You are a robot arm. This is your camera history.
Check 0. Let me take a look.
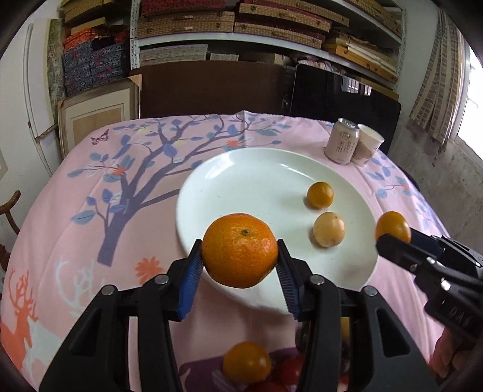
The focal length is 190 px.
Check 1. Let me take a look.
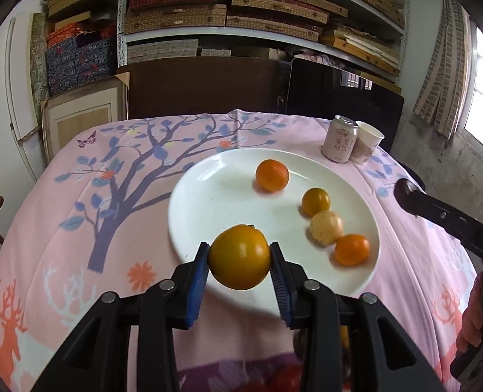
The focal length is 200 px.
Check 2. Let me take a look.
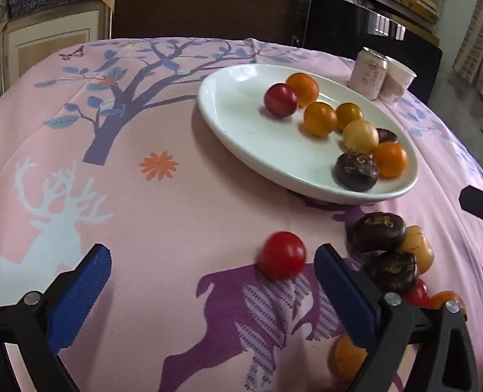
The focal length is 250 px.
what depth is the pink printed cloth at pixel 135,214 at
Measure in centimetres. 16.5 centimetres
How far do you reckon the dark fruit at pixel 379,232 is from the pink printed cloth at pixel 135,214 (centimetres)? 17.4 centimetres
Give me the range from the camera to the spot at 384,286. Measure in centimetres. 13.9 centimetres
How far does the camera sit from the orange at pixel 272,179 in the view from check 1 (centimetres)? 25.6 centimetres
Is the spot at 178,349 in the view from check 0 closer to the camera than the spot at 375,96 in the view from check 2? yes
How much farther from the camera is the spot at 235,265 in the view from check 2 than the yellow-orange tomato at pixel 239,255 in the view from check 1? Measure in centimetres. 5.7 centimetres
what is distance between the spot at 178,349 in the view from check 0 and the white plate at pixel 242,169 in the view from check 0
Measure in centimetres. 24.9 centimetres
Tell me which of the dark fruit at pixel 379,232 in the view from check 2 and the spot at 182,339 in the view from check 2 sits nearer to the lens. the spot at 182,339 in the view from check 2
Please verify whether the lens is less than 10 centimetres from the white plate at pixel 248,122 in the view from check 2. no
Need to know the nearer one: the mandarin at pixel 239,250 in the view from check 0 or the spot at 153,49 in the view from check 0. the mandarin at pixel 239,250 in the view from check 0
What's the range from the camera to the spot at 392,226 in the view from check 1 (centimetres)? 25.4 centimetres
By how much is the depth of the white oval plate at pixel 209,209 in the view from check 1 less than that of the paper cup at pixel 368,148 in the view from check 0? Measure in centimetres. 9.0 centimetres
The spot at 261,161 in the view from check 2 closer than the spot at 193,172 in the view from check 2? yes
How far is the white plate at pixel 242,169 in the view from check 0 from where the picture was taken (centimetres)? 28.2 centimetres
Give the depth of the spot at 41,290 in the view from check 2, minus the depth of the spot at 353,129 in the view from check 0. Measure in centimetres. -20.6 centimetres
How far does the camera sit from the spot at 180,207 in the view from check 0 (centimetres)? 18.9 centimetres
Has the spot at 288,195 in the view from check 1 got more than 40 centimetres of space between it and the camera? no
